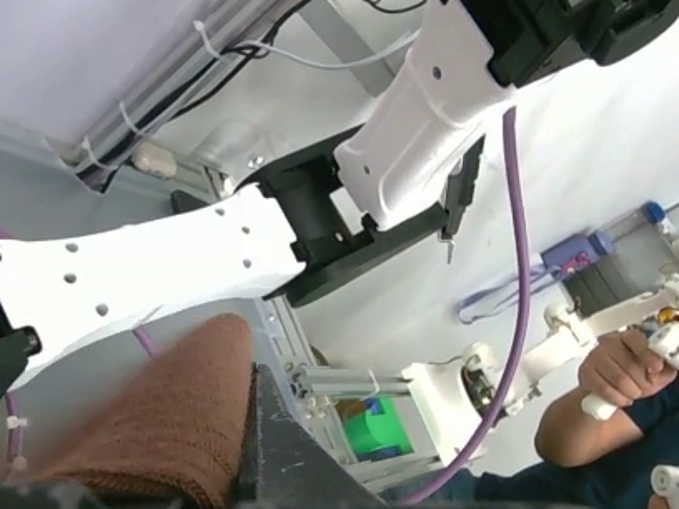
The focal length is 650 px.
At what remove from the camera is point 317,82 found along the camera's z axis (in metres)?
0.810

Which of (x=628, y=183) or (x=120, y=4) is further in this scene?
(x=628, y=183)

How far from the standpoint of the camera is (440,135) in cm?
35.6

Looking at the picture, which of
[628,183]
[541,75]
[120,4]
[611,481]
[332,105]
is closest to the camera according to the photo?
[541,75]

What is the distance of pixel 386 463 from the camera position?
77.8 centimetres

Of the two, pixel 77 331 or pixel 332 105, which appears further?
pixel 332 105

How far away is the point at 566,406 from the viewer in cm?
98.7

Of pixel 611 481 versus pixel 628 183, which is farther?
pixel 628 183

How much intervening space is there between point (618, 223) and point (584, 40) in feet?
6.681

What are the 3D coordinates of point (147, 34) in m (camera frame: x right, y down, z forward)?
(-0.172, -0.196, 0.577)

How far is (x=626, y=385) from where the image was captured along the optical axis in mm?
918

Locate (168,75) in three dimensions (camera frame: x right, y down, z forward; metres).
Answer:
(-0.155, -0.161, 0.585)

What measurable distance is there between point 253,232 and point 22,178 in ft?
0.940

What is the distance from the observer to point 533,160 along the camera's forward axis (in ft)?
4.724

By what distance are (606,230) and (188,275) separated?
2007mm

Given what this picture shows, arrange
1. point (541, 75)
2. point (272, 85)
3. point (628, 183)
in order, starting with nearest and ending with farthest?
1. point (541, 75)
2. point (272, 85)
3. point (628, 183)

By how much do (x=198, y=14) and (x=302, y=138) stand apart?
34.9 centimetres

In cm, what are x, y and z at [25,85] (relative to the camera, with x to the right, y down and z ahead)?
(-27.6, -14.9, 55.5)

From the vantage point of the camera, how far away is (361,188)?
1.404 ft

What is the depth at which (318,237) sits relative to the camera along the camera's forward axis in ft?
1.400

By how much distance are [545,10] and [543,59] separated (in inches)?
0.82

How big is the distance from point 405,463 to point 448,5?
2.077 ft

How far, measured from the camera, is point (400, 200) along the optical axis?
1.352 ft
